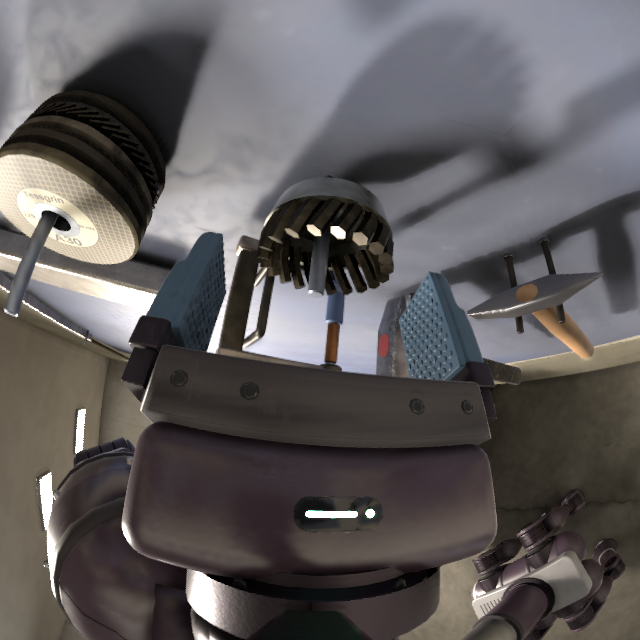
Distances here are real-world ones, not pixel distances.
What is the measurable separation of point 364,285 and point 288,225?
0.063 metres

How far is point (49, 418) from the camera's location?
5.282ft

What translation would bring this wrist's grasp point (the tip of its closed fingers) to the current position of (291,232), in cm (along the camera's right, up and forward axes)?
(-1.3, 1.7, -2.1)

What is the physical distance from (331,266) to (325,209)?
66 mm

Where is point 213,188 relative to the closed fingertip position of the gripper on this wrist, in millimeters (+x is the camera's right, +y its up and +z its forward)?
(-73, 69, 30)

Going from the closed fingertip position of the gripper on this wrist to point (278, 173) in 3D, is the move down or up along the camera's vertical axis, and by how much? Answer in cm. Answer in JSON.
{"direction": "up", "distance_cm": 6.9}

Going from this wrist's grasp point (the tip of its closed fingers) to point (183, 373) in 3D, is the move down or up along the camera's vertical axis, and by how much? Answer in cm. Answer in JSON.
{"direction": "down", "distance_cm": 3.2}

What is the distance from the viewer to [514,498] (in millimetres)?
960

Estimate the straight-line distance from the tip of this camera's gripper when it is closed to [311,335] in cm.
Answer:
38.5

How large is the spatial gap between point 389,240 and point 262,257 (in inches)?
2.44

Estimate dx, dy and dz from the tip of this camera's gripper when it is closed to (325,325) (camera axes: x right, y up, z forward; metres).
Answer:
(0.008, -0.028, 0.310)

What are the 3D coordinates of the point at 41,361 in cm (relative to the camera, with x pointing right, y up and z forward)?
(-242.5, -36.1, 148.3)

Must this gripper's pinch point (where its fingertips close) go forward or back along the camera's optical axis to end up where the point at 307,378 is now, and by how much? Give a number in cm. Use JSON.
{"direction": "back", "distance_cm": 6.3}

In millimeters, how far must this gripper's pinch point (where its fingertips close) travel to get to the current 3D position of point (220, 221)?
119

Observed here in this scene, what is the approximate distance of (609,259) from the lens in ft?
0.485

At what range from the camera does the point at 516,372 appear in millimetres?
390

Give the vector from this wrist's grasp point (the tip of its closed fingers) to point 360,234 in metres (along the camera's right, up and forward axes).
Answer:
(0.015, 0.016, -0.024)

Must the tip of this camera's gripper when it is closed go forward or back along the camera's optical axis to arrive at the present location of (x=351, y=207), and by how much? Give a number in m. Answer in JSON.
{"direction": "back", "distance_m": 0.022}

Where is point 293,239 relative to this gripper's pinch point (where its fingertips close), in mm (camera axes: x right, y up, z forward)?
(-17, 30, 31)

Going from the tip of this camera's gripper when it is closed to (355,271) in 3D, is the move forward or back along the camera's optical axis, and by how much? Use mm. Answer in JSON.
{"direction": "forward", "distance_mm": 28}
